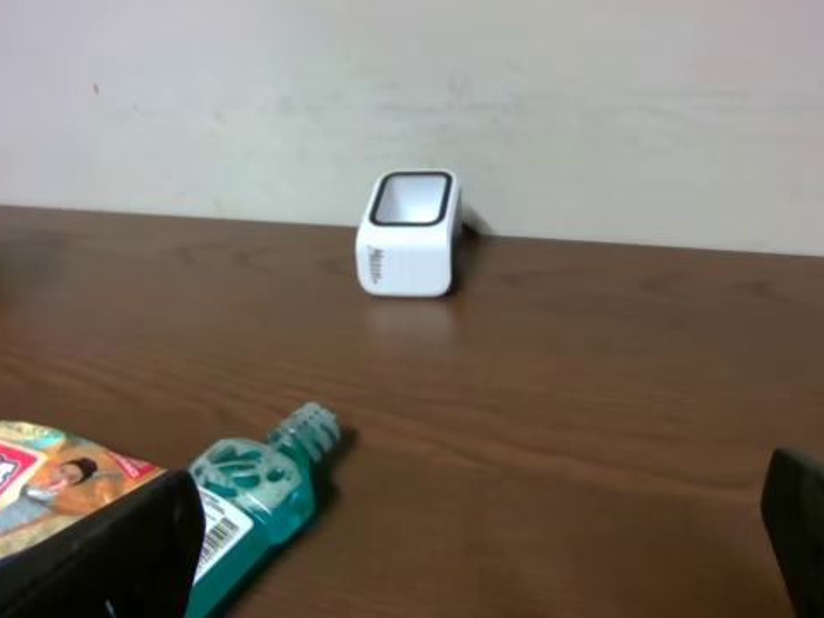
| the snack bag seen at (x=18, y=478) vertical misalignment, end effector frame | down: 5.3 in |
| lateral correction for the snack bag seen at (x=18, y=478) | left |
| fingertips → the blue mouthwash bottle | 8.8 in |
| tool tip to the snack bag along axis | 6.2 in |
